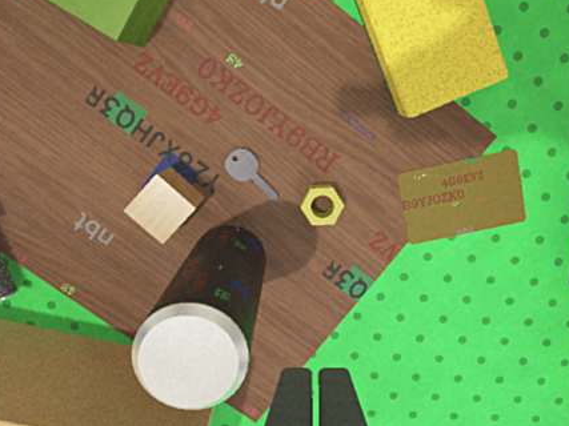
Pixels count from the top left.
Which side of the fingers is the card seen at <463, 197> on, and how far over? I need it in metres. 0.107 m to the right
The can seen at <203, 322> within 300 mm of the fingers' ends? Yep
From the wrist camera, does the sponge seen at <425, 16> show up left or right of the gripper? Right
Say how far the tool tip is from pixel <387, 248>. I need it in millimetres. 259 mm
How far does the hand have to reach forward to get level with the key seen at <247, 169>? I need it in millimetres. 241 mm
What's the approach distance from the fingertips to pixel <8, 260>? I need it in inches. 9.5 in
